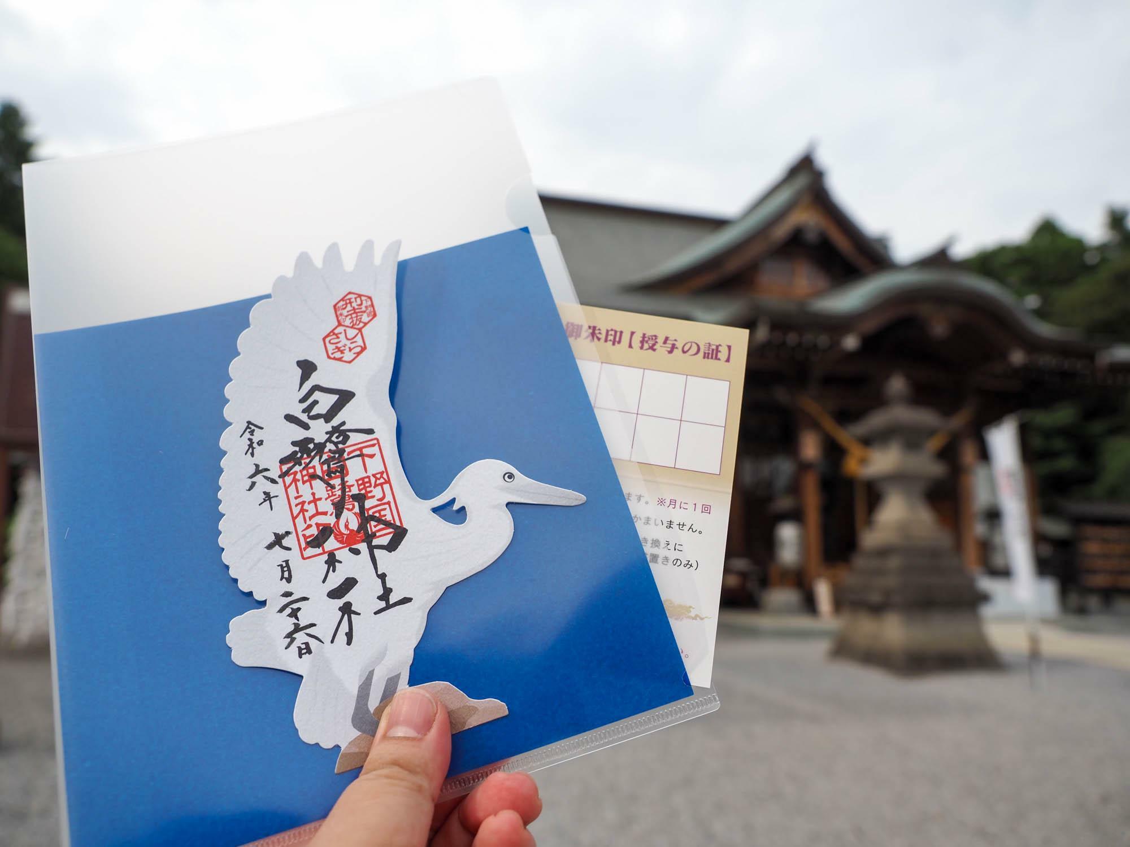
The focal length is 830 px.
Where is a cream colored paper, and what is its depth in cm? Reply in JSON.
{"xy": [671, 449], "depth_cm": 27.1}
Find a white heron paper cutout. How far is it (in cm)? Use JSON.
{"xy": [346, 503], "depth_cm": 26.4}
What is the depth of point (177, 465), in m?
0.259
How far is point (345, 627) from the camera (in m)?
0.253
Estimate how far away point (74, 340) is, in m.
0.264
